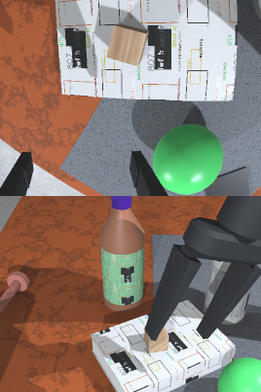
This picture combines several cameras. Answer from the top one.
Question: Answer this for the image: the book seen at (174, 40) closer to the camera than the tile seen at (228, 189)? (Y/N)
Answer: Y.

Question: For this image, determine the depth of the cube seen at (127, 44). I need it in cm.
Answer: It's about 18.2 centimeters away.

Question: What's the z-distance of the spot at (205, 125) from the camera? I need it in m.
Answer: It's 0.259 meters away.

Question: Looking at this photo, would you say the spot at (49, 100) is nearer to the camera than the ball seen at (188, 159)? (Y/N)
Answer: N.

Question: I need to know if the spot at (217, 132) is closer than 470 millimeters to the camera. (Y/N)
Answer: Y.

